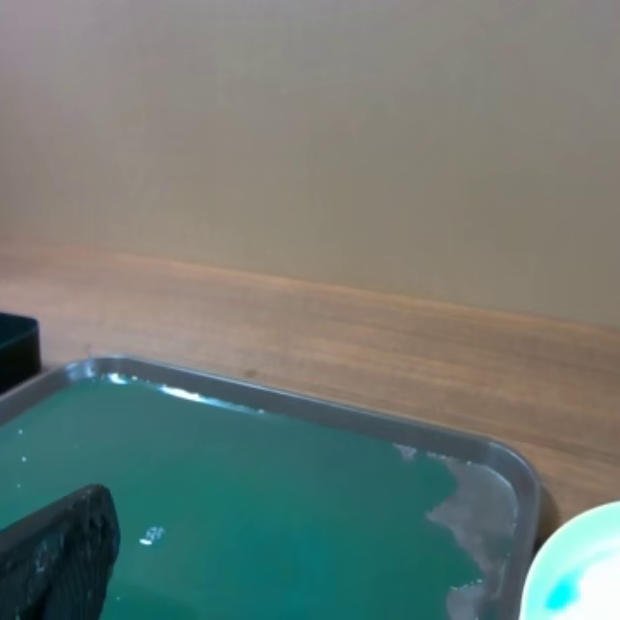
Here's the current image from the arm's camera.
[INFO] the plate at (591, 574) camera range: 0.293m
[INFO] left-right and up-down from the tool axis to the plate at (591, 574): right by 0.108m / down by 0.178m
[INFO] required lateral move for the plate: right
